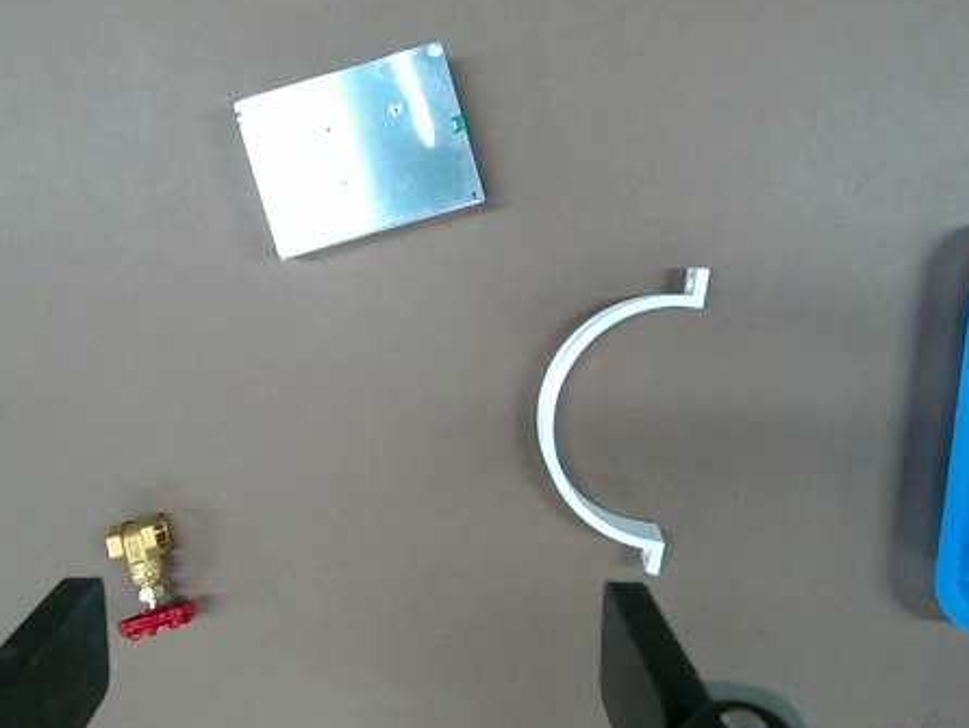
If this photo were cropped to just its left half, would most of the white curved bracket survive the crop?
no
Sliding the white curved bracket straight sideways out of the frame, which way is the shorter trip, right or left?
right
